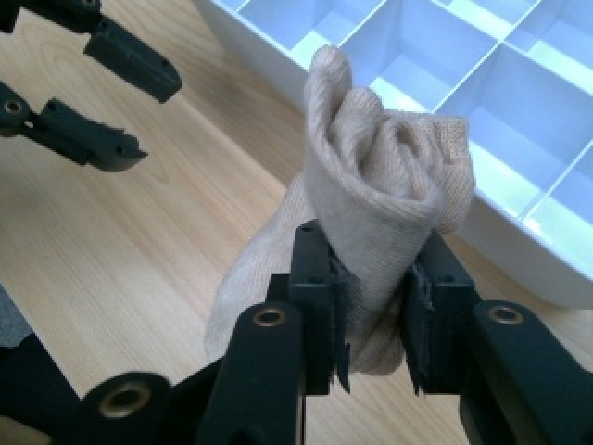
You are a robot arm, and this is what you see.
<question>Where in the image do you see the rolled beige sock, and how far from the camera (in centimeters)?</question>
<answer>(x=380, y=195), 7.3 centimetres</answer>
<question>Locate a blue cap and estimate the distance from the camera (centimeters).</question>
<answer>not visible</answer>
